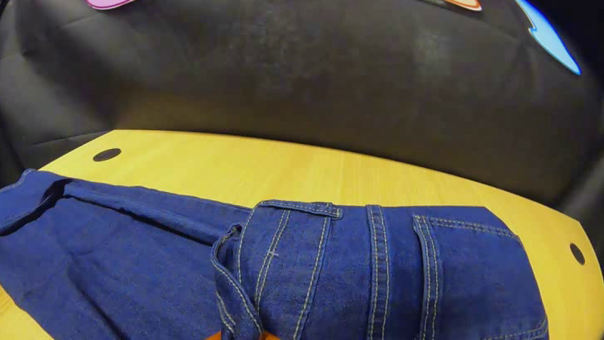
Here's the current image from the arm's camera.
3D distance between the blue denim jeans at 173,263 and the waist at 290,248: 9.4 cm
the point at 149,104 to the point at 454,135 straight line: 53.9 cm
the point at 306,285-to-point at 222,126 depth gap: 30.9 cm
z offset the point at 149,104 from the waist at 290,248: 26.5 cm
the blue denim jeans at 173,263 distance from lens: 17.3 cm
